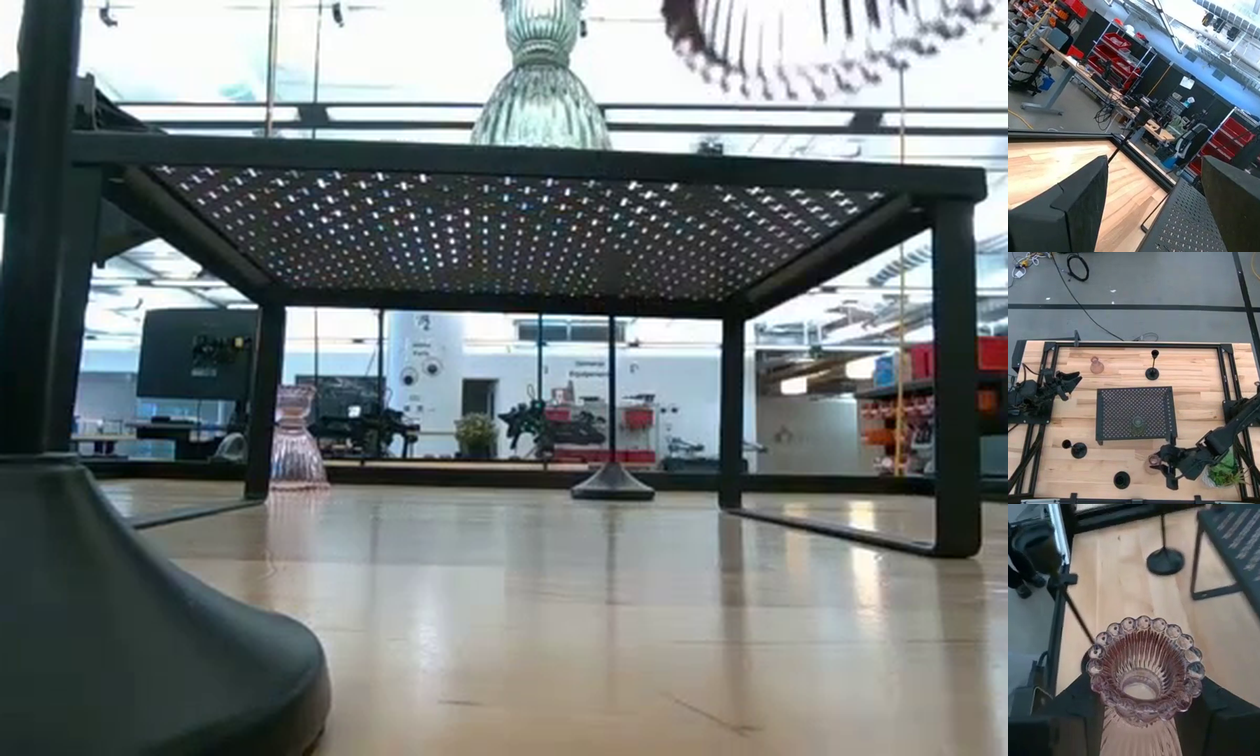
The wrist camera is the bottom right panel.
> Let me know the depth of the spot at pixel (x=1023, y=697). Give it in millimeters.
242 millimeters.
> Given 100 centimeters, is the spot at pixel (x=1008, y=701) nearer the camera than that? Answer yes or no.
Yes.
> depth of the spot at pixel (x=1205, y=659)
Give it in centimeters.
30.2 centimeters.
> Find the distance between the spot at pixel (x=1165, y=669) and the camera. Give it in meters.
0.086 meters.
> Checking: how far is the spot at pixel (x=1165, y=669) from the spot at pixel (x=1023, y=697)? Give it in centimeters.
21.4 centimeters.
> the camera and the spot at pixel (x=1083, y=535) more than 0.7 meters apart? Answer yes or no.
No.
